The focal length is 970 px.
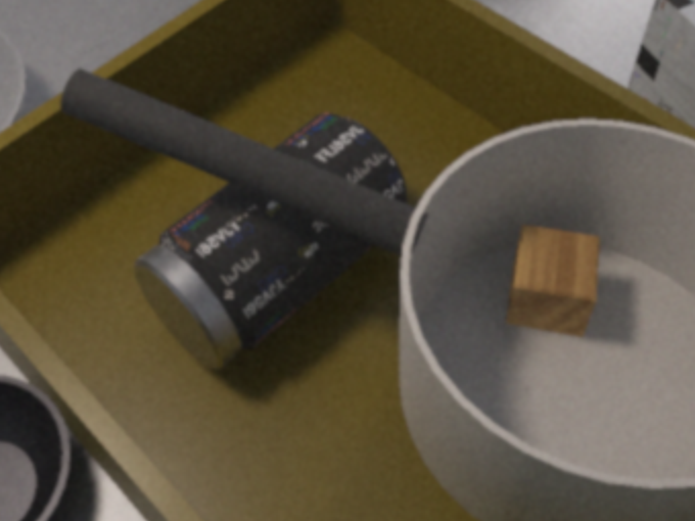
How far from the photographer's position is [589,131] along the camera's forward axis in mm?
452

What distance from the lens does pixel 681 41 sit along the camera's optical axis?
530mm

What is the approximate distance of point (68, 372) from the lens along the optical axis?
40.6cm

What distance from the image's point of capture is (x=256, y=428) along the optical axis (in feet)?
1.543

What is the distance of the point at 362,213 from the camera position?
0.420m

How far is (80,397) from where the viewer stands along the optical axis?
1.311ft

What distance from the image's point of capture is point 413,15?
0.559m

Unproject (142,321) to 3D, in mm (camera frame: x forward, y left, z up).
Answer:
(502, 107, -32)

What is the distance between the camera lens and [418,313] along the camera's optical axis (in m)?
0.491

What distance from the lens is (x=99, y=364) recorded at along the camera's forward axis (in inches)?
19.22

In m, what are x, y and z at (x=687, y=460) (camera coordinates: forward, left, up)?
(0.459, -0.150, -0.088)
